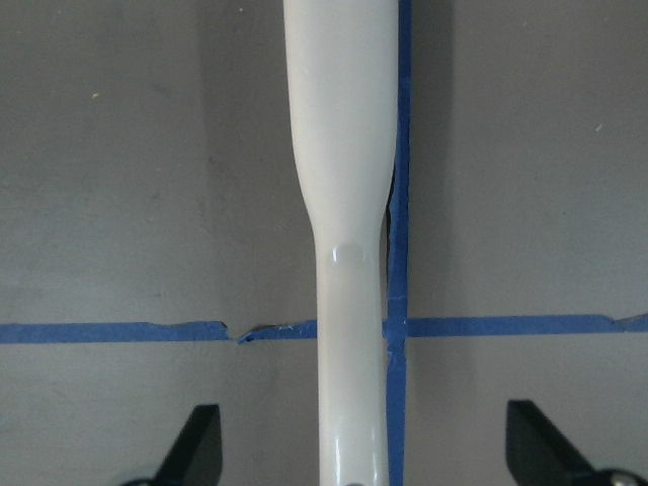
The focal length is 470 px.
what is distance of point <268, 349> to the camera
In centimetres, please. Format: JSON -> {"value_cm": 23.2}
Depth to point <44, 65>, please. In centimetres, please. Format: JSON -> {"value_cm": 20.7}
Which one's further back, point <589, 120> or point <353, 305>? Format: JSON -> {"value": "point <589, 120>"}
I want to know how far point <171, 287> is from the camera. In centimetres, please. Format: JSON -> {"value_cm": 22.6}
